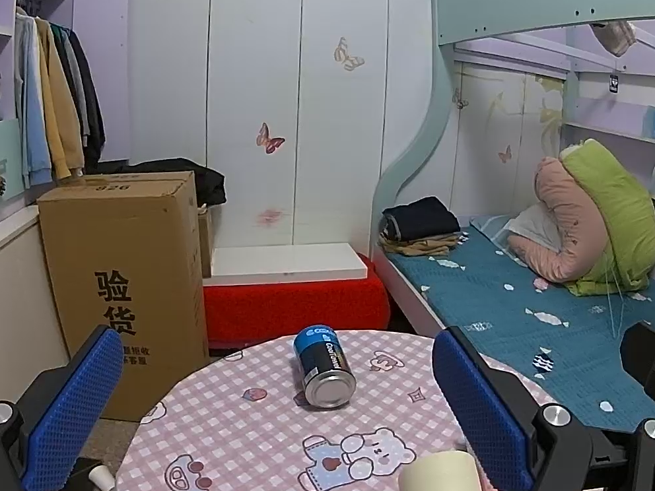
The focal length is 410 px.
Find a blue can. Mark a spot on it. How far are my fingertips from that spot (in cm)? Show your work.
Where the fingertips would meet: at (277, 322), depth ~ 13.1 cm
Blue can: at (327, 371), depth ~ 45.9 cm
Forward = object depth - fingertip depth = 45.9 - 13.1 = 32.8 cm
Right of the fingertips ~ 5.9 cm
Down from the fingertips ~ 15.0 cm
Straight-line distance = sqrt(forward**2 + right**2 + down**2) = sqrt(32.8**2 + 5.9**2 + 15.0**2) = 36.5 cm
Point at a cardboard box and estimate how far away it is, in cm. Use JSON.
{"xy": [121, 240], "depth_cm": 106.0}
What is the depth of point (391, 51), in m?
1.673
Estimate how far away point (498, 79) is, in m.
1.732
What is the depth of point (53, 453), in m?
0.067
